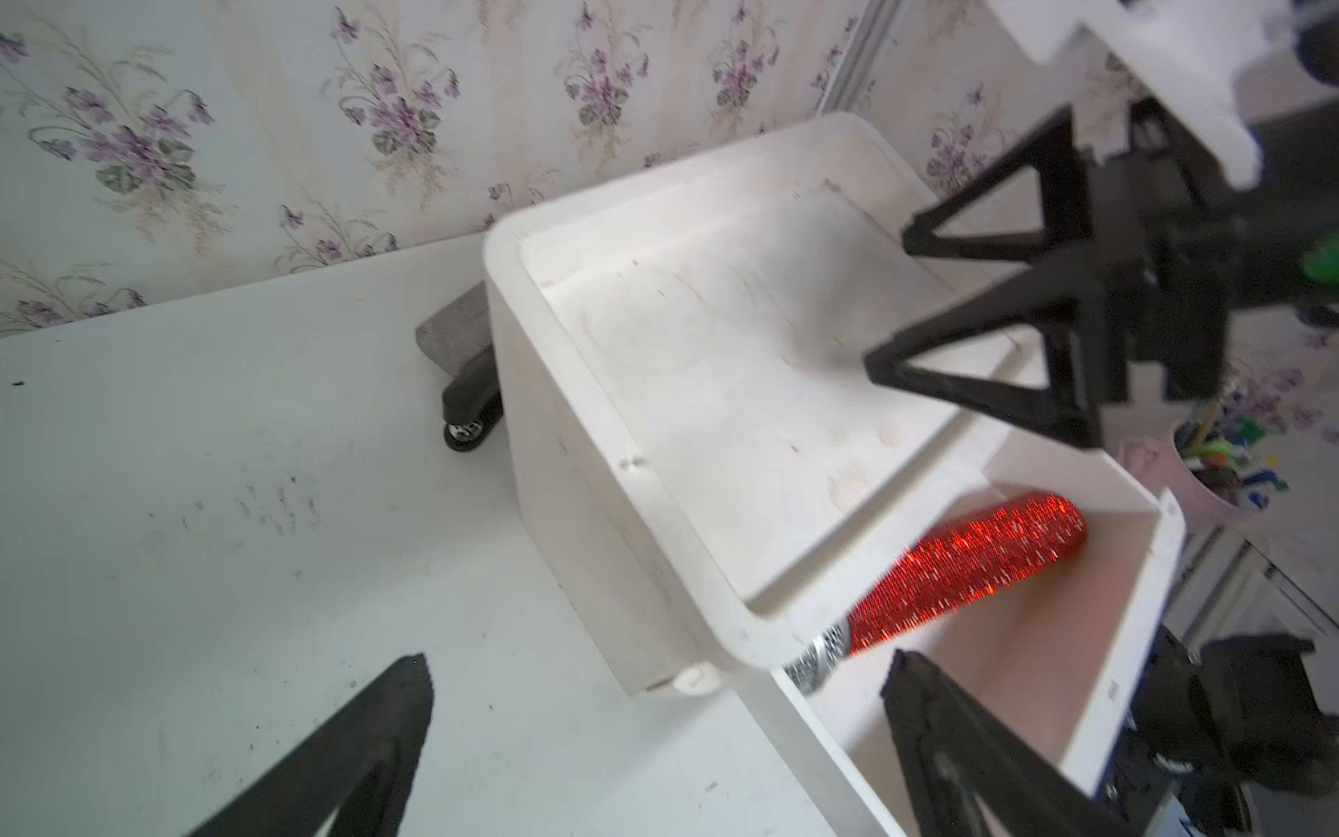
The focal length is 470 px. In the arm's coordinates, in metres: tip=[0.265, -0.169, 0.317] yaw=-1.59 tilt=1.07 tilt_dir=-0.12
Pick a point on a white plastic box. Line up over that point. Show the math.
White plastic box: pixel (732, 480)
Where the gripper would land: (593, 730)
Offset right in the image ≈ 0.043 m
Offset up in the image ≈ 0.078 m
Image right, in the arm's axes = (cos(yaw), sin(yaw)) = (cos(-1.59), sin(-1.59)) = (-0.019, -1.000)
Image up, in the arm's axes = (-sin(yaw), cos(yaw)) = (1.000, -0.019)
Move = offset right × image right + offset up × image up = 0.043 × (-0.019, -1.000) + 0.078 × (1.000, -0.019) = (0.077, -0.044) m
New position = tip + move = (0.265, -0.169) + (0.077, -0.044) = (0.342, -0.213) m
Length of the move = √(0.077² + (-0.044)²) = 0.089 m
Lined up before moving (within 0.02 m)? 0.089 ≥ 0.02, so no
